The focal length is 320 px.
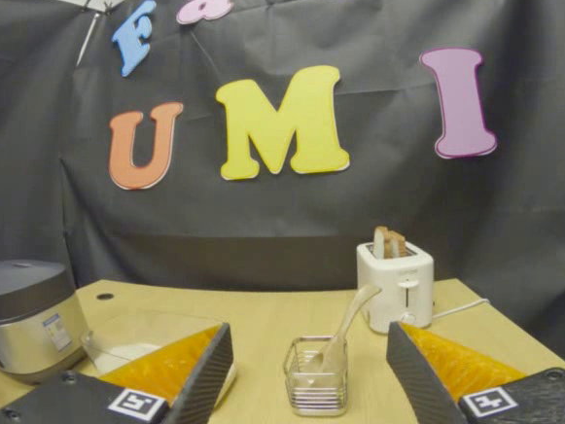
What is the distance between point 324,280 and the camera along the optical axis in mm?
817

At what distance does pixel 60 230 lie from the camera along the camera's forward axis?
1.05 meters

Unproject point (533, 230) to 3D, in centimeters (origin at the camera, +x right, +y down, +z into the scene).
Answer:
(62.1, 5.3, 61.7)

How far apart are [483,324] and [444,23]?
32.79 inches

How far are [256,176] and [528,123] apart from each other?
73.5 centimetres

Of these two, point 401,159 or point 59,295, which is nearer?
point 59,295

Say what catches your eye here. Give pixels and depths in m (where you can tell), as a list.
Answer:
- white toaster (398, 284): 0.514 m
- clear chopstick holder (315, 381)
- rice cooker (20, 313)
- wooden spoon (341, 326)

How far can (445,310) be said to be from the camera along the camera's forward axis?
0.58 metres

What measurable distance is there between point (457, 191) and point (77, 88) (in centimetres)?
148.5

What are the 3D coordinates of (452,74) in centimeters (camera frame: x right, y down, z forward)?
(40.9, -38.4, 63.6)

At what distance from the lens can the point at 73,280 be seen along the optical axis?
1069mm

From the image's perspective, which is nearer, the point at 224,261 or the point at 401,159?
the point at 401,159

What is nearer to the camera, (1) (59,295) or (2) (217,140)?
(1) (59,295)

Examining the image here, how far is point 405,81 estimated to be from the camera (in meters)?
0.68

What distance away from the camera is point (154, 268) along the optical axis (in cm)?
98.5

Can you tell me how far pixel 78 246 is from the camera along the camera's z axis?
1073mm

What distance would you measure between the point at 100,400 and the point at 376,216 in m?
0.73

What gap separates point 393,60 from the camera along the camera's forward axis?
0.69 m
